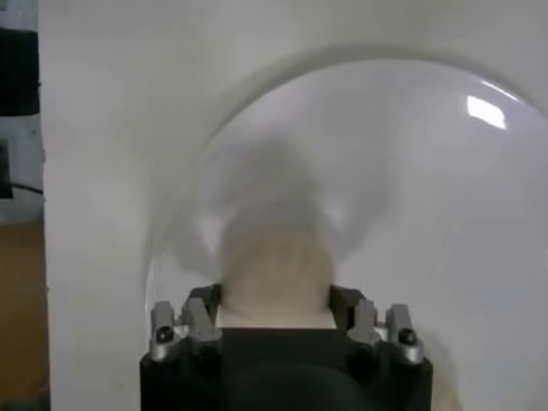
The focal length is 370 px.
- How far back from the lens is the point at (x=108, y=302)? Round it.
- roughly 24 centimetres
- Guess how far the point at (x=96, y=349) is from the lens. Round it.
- roughly 24 centimetres
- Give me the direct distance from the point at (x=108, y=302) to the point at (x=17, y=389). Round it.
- roughly 93 centimetres
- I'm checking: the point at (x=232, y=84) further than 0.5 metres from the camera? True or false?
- false
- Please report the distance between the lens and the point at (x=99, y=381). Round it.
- roughly 24 centimetres
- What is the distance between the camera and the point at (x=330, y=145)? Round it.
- roughly 25 centimetres
